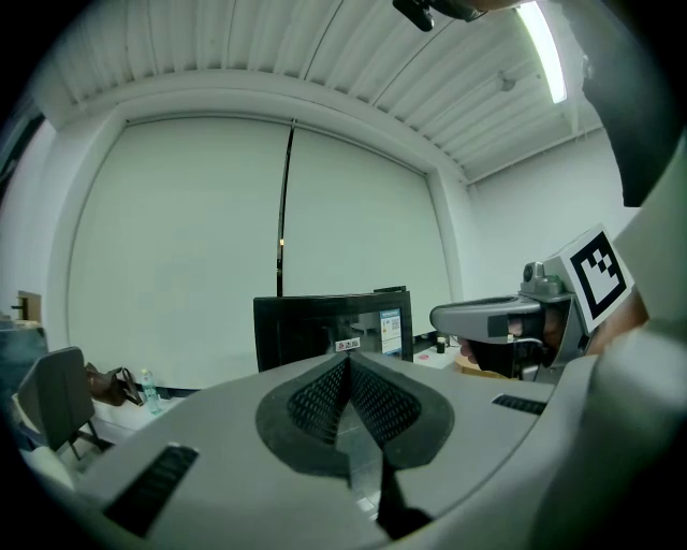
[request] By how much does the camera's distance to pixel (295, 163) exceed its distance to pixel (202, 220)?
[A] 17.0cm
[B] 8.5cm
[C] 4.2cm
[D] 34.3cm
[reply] D
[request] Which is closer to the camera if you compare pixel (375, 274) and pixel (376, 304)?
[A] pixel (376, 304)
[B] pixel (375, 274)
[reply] A
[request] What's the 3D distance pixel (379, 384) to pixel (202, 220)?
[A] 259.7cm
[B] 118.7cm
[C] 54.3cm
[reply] B
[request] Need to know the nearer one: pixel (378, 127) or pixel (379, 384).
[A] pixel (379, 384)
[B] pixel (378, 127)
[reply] A
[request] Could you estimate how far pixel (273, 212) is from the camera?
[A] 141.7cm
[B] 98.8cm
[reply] B
